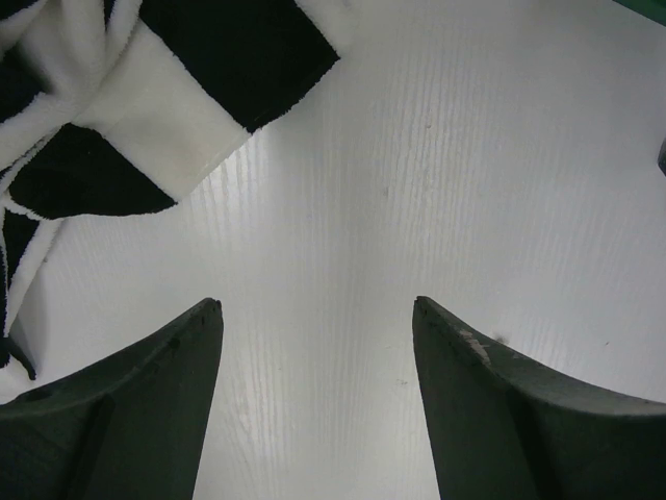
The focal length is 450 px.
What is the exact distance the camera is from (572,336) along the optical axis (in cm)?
29.4

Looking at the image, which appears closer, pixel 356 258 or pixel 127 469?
pixel 127 469

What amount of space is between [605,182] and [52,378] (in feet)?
1.173

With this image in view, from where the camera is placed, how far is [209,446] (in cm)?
33.0

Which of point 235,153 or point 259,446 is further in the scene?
point 259,446

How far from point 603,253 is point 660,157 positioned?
5.9cm

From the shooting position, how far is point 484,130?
228 millimetres

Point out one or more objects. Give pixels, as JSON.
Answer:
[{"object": "black-and-white striped cloth", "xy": [81, 126]}]

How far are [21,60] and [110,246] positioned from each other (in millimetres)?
111

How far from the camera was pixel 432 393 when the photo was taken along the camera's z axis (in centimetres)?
12.2

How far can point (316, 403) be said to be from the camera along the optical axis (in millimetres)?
313

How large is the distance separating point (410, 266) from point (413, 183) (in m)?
0.050

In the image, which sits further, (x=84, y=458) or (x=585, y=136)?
(x=585, y=136)

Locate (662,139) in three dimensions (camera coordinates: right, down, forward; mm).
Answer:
(169, -57, 234)

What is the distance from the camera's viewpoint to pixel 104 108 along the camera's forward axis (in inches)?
7.83

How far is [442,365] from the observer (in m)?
0.111

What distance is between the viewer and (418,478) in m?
0.356

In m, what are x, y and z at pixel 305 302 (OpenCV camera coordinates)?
(-0.017, 0.032, 0.272)
